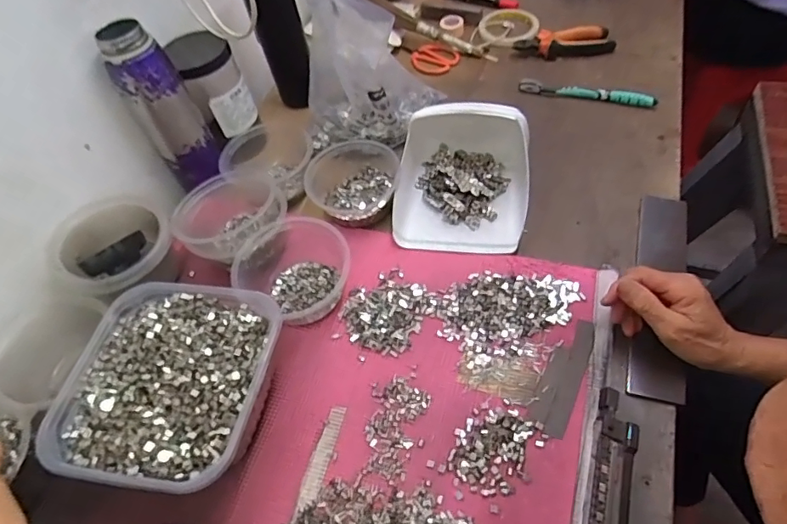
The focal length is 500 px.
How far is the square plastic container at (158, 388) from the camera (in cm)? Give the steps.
Opposite edges: (51, 404), (264, 404)
Real span ≈ 19.3 cm
Span in the image = 264 - 51 = 213 px
Distance = focal length · real span / span in the image = 500 · 19.3 / 213 = 45.3 cm
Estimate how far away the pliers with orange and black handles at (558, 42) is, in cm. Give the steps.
Opposite edges: (513, 49), (614, 40)
Real span ≈ 16.0 cm
Span in the image = √((614 - 513)² + (49 - 40)²) = 101 px
Distance = focal length · real span / span in the image = 500 · 16.0 / 101 = 79.2 cm
